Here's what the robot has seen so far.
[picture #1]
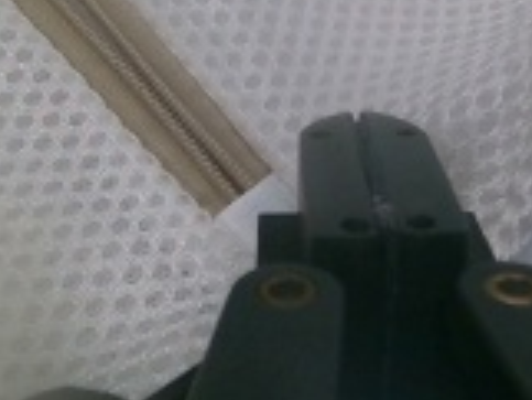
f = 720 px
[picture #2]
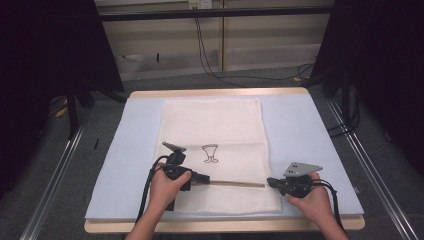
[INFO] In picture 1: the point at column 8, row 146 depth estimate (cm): 10
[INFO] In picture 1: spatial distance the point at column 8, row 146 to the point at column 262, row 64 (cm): 4
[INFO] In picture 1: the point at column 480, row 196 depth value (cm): 10
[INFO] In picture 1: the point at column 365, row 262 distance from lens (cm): 8
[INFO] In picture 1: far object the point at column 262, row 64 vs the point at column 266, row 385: point at column 262, row 64
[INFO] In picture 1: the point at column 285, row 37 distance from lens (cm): 12
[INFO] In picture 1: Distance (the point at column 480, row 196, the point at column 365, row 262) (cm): 3
